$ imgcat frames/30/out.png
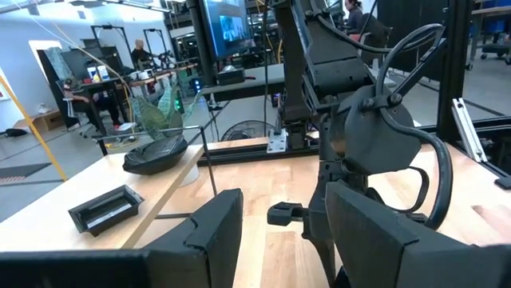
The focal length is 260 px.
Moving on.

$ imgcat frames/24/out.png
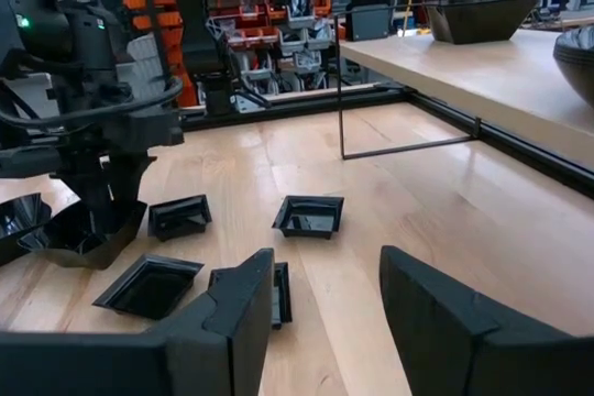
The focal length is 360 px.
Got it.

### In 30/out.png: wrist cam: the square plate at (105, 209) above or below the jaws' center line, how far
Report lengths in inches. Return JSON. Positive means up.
{"up_in": -3.6}

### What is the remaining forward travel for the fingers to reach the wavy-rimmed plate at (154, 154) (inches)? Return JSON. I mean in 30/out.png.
{"answer_in": 9.4}

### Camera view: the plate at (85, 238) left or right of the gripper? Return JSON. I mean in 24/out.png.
{"answer": "left"}

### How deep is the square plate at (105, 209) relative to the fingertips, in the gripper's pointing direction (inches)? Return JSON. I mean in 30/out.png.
{"answer_in": 5.0}

